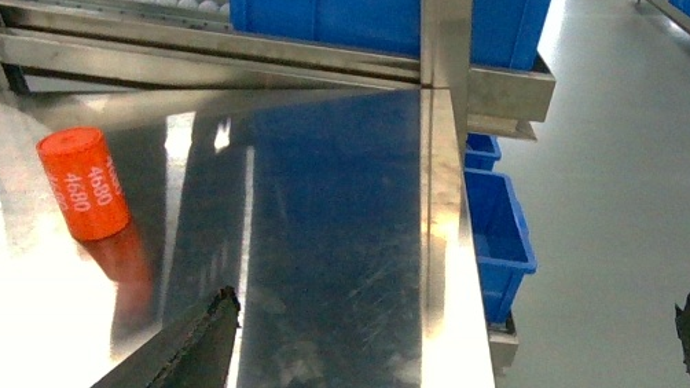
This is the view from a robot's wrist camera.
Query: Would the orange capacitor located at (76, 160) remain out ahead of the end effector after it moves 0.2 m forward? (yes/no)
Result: yes
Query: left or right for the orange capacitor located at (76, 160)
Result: left
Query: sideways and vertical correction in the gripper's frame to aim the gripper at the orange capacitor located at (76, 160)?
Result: left by 0.268 m, then down by 0.130 m
